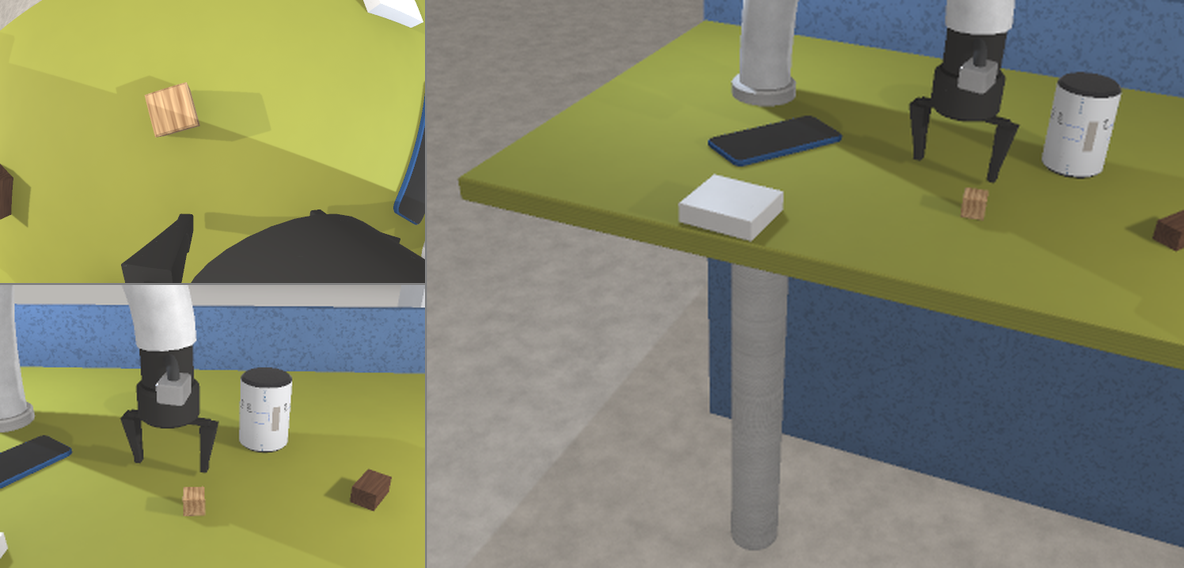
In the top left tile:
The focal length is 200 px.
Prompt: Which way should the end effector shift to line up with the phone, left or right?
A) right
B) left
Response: A

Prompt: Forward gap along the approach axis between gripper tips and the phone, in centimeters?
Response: 0.5 cm

